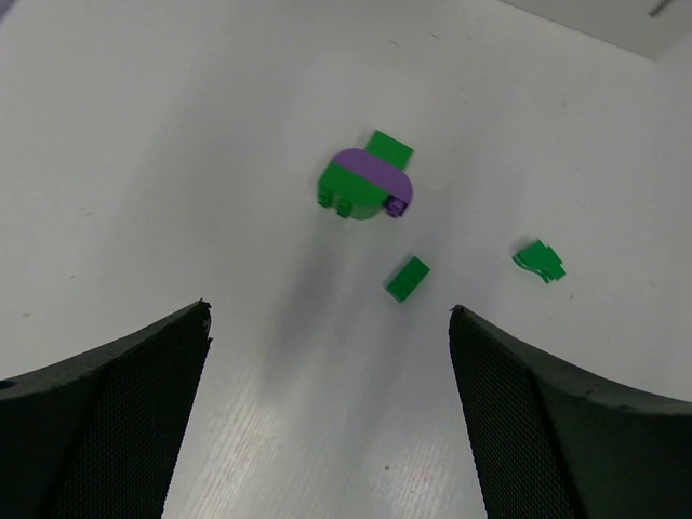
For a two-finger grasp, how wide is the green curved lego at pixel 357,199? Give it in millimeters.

Roughly 32 mm

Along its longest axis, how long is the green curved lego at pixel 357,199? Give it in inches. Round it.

Roughly 2 in

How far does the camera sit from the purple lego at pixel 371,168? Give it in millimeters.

Roughly 296 mm

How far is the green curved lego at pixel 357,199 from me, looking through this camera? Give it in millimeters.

Roughly 291 mm

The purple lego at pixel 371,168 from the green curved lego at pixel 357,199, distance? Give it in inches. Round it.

Roughly 1 in

